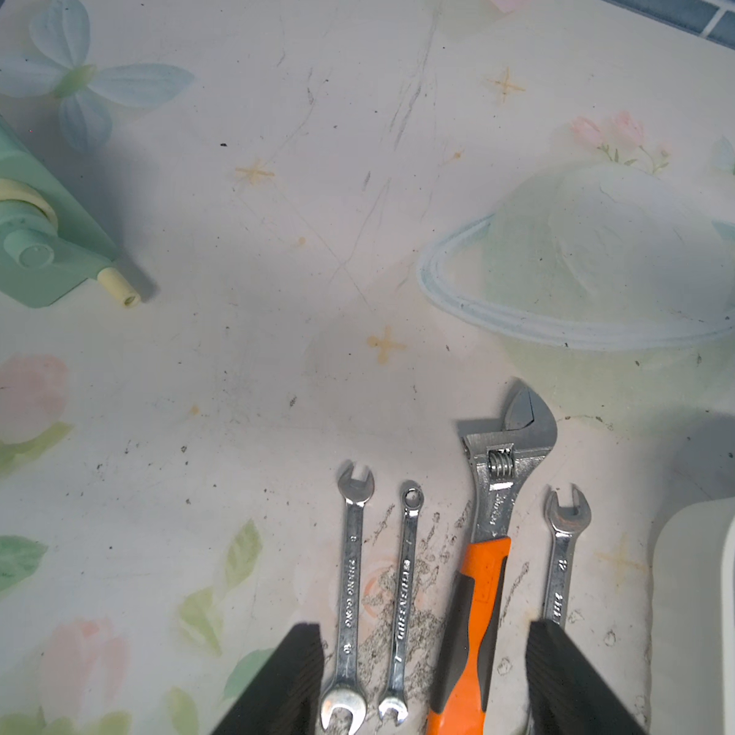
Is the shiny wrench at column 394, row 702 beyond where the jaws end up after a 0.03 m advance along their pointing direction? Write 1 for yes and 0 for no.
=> 1
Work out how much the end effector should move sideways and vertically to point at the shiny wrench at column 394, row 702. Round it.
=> Left: 0.02 m, down: 0.14 m
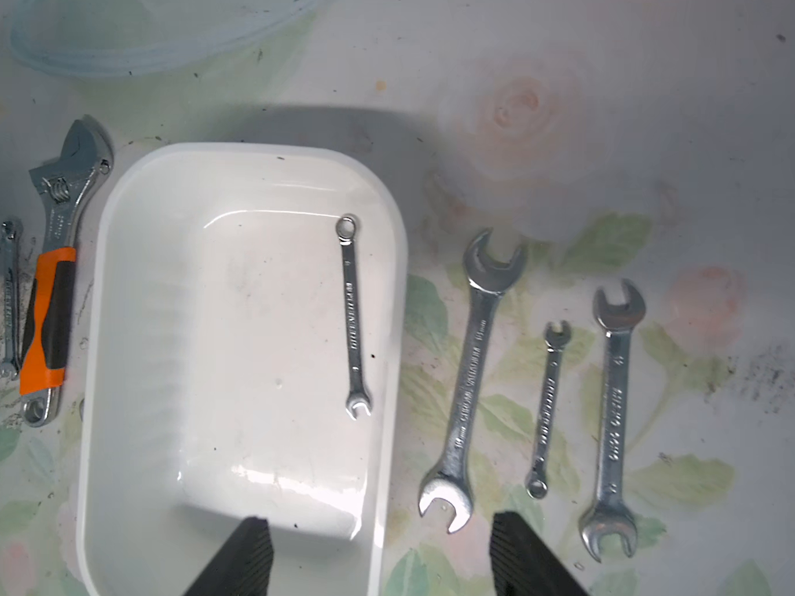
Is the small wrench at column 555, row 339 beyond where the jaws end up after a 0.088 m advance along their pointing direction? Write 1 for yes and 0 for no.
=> 1
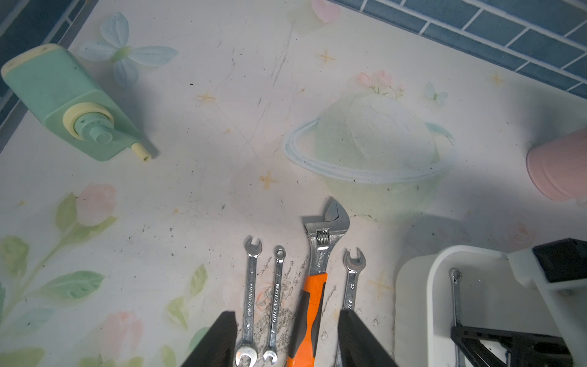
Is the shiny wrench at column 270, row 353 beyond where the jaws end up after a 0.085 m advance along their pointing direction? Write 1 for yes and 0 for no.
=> 0
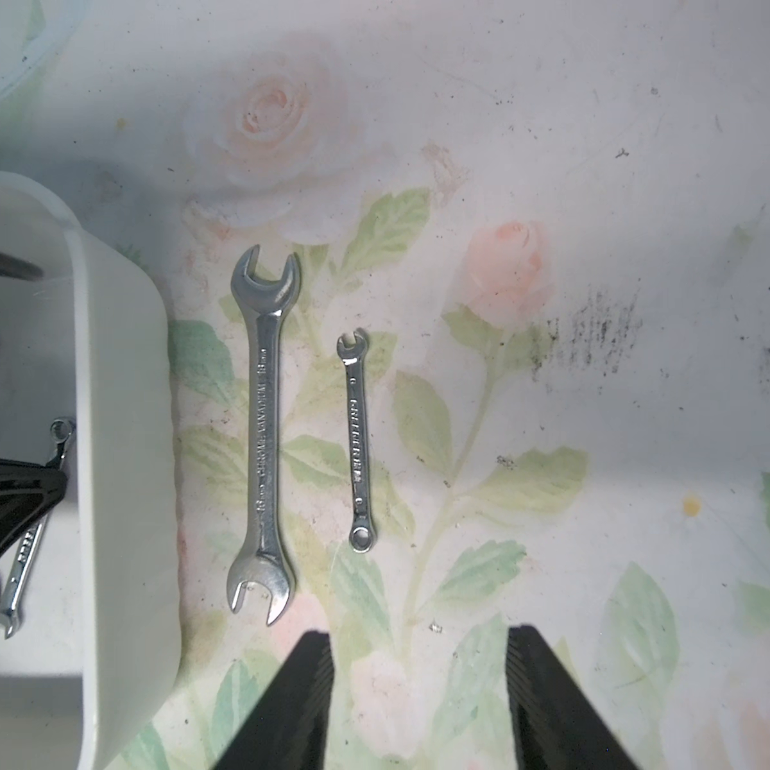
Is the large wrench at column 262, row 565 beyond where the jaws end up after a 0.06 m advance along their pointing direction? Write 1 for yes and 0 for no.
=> 1
